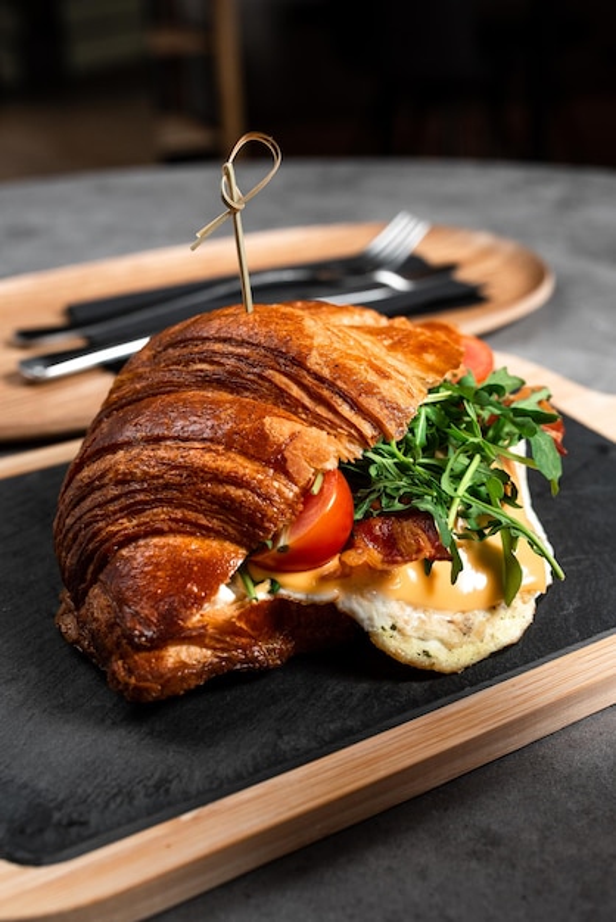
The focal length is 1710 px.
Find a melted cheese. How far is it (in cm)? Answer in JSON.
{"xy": [428, 583], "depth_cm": 49.0}
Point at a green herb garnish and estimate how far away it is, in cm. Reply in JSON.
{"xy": [466, 466], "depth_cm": 51.5}
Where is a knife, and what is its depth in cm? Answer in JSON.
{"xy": [360, 296], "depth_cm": 72.8}
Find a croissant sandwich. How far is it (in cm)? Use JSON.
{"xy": [302, 501], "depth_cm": 49.1}
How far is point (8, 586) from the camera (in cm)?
54.4
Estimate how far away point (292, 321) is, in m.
0.520
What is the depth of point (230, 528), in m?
0.487
